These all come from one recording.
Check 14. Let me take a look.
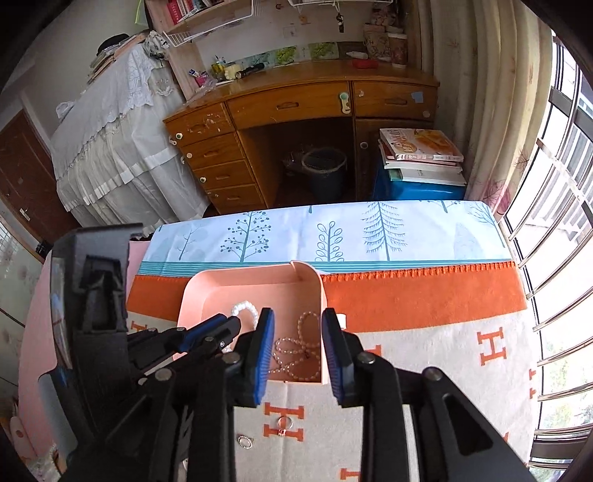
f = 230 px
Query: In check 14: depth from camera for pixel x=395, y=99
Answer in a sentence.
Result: The distance between the lens and pixel x=395, y=99 is 63.5 cm.
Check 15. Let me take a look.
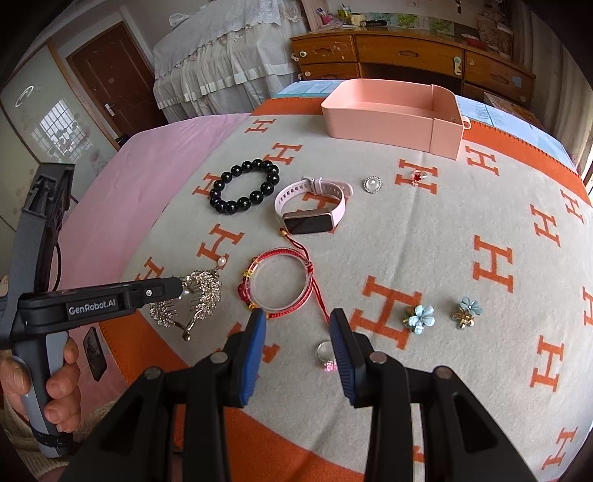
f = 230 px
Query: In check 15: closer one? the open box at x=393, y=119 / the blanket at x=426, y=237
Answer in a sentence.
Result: Looking at the open box at x=393, y=119 and the blanket at x=426, y=237, the camera sits closer to the blanket.
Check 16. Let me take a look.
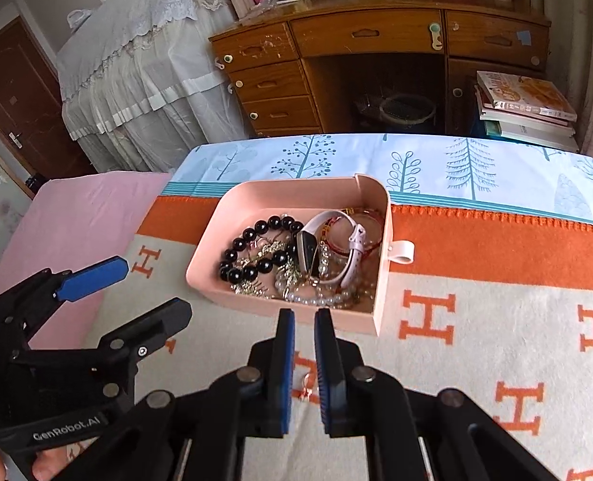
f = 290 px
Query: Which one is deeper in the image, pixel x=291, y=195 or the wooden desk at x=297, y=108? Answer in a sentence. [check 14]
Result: From the camera's viewpoint, the farther of the wooden desk at x=297, y=108 and pixel x=291, y=195 is pixel x=291, y=195.
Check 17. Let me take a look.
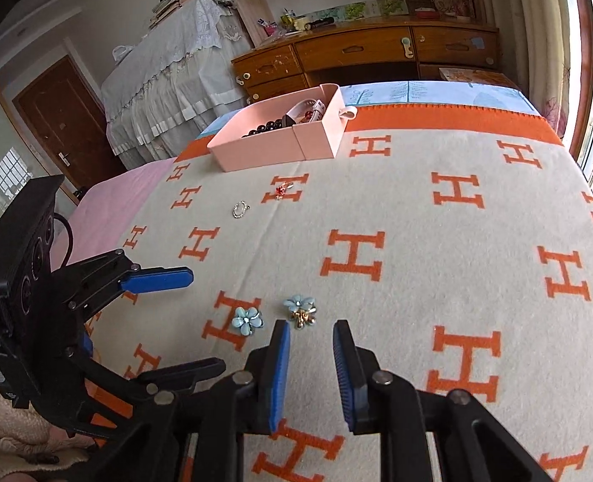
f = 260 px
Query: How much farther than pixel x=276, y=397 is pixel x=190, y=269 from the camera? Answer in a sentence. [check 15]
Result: Along the depth axis, pixel x=190, y=269 lies beyond pixel x=276, y=397 by 8.2 cm.
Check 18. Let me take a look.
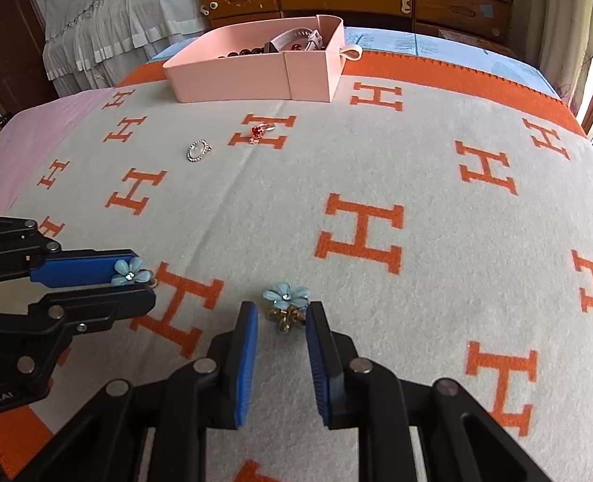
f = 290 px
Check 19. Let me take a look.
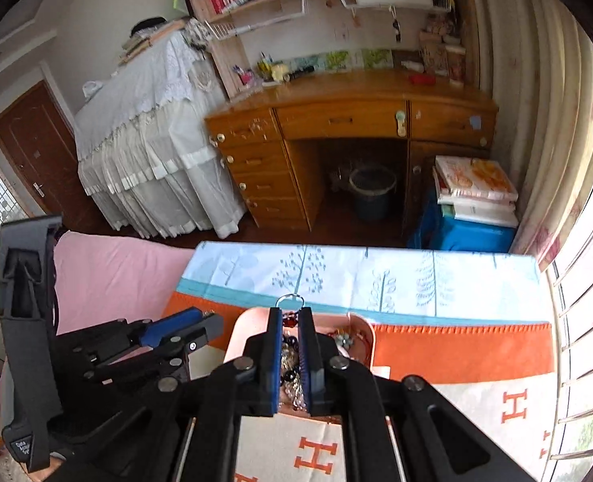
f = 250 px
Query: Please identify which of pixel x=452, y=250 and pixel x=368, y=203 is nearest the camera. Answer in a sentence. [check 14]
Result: From the camera's viewpoint, the closer of pixel x=452, y=250 and pixel x=368, y=203 is pixel x=452, y=250.
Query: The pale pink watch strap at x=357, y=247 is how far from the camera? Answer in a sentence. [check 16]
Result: Looking through the camera, the pale pink watch strap at x=357, y=247 is about 23.0 cm away.
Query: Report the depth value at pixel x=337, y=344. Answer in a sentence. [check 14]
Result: Seen from the camera, pixel x=337, y=344 lies at a depth of 8.9 cm.
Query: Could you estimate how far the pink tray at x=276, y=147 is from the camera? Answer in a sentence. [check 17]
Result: The camera depth at the pink tray at x=276, y=147 is 29.6 cm.
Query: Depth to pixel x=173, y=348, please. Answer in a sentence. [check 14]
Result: The estimated depth of pixel x=173, y=348 from the camera is 14.6 cm.
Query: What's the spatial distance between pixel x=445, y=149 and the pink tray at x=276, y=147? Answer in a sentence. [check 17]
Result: Pixel x=445, y=149 and the pink tray at x=276, y=147 are 19.1 cm apart.
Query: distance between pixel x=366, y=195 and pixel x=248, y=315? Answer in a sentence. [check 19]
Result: The distance of pixel x=366, y=195 from pixel x=248, y=315 is about 93.3 cm.
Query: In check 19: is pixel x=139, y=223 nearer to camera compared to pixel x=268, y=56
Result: nope
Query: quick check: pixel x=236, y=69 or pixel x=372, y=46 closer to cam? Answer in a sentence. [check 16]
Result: Of the two, pixel x=236, y=69 and pixel x=372, y=46, the one nearest the camera is pixel x=372, y=46.
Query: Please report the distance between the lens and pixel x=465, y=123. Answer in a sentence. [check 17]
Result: Pixel x=465, y=123 is at a depth of 24.9 cm.
